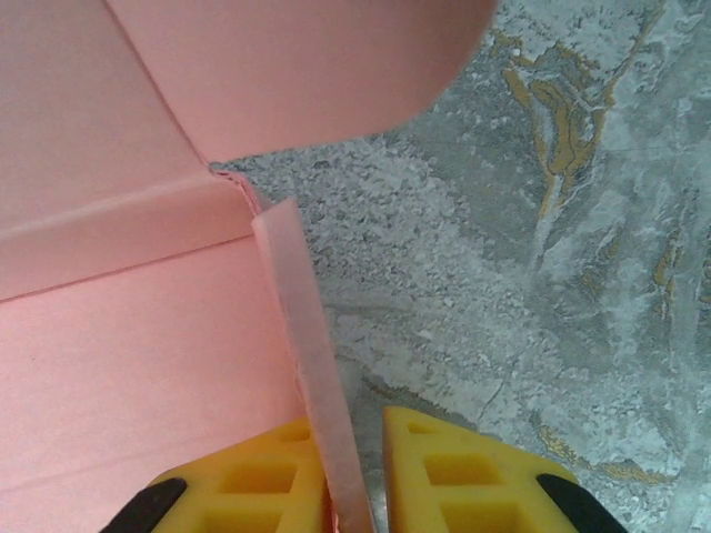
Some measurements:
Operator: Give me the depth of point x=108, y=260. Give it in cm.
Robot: approximately 10.2 centimetres
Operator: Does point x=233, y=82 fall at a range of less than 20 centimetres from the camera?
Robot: yes
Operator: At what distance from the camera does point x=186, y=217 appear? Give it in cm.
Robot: approximately 10.1 centimetres
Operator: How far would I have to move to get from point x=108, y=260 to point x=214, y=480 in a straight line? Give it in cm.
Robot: approximately 6.2 centimetres
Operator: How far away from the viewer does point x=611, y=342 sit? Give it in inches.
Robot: approximately 4.1 inches
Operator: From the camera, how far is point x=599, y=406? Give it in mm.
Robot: approximately 104 millimetres
